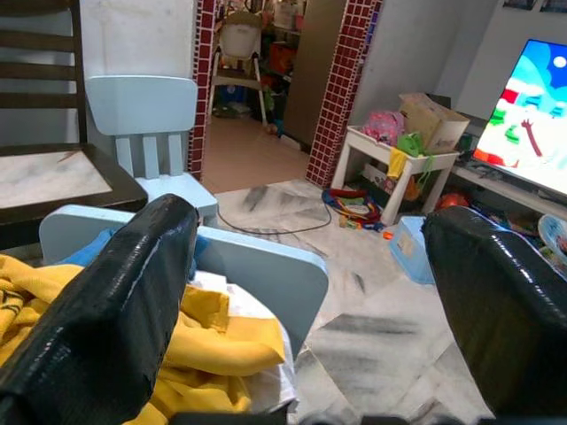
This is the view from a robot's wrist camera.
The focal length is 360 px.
Along the camera's viewing axis, pixel (344,95) is 1.89 m out.
Between pixel (222,249) and pixel (388,148), the one that comes first in depth is pixel (222,249).
In this image, the depth of pixel (193,135) is roughly 1.38 m.
Measured from the camera, pixel (18,293) is 0.24 m away.
Looking through the camera, pixel (177,156) is about 1.32 m away.
Pixel (137,273) lies at roughly 0.06 m from the camera.
